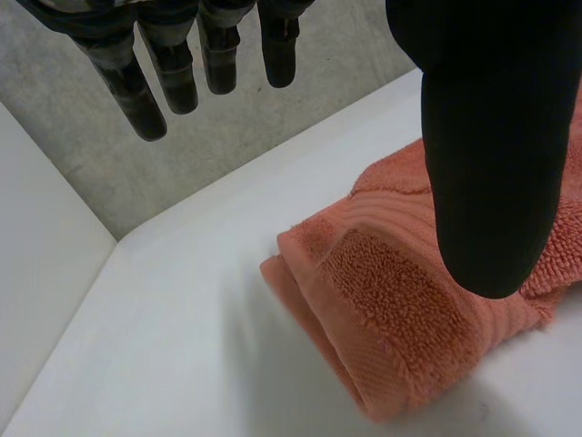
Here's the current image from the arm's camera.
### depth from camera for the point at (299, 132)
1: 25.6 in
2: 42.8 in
1

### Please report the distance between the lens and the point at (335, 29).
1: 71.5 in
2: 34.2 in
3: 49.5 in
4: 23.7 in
4

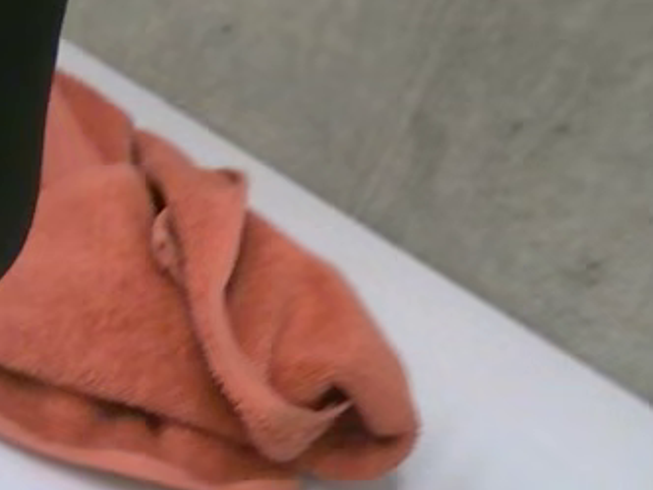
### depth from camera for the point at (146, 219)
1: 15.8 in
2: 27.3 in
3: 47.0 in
1

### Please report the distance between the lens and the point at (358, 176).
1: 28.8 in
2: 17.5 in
1

